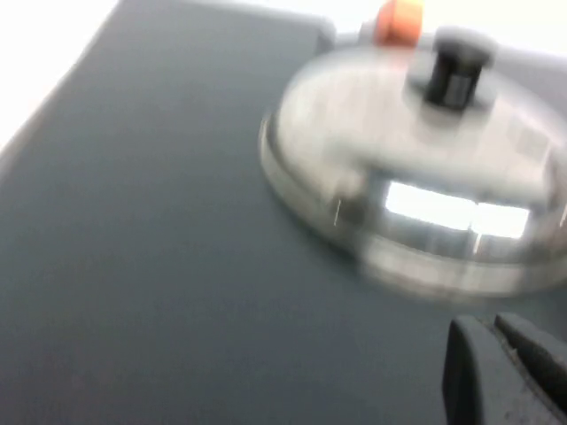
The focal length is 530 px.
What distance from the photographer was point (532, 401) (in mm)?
78

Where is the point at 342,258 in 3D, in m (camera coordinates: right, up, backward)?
(0.034, -0.021, -0.290)

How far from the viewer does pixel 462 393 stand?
0.326 feet

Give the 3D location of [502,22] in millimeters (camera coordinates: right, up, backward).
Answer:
(258, 229, -626)

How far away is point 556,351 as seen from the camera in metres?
0.093

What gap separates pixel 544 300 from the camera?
290 millimetres

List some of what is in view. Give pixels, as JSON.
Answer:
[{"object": "lid", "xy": [425, 204]}]

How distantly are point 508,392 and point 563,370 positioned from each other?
0.53 inches

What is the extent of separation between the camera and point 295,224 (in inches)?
12.06

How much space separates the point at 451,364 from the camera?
0.362 ft

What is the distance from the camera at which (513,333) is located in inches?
3.93

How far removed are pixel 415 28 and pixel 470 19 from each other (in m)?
0.085

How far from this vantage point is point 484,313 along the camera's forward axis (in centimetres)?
27.3
